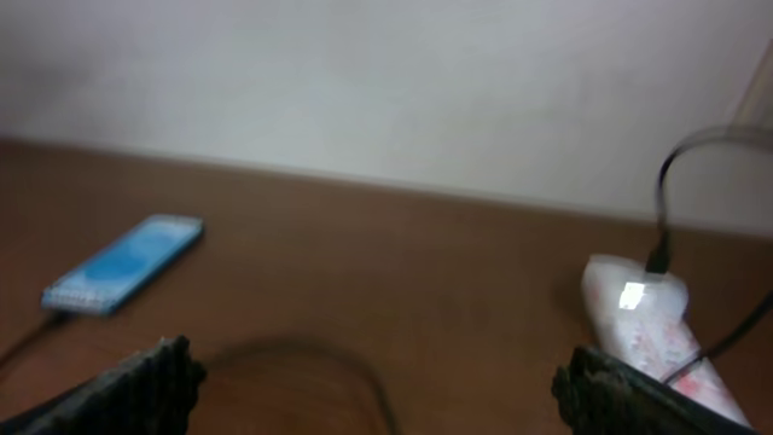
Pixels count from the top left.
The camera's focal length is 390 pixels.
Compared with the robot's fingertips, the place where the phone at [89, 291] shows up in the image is higher.
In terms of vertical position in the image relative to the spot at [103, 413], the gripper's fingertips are further up.
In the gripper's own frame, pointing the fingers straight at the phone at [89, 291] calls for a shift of 27.5 cm left and 14.4 cm down.
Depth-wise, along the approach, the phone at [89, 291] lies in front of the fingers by 22.7 cm.
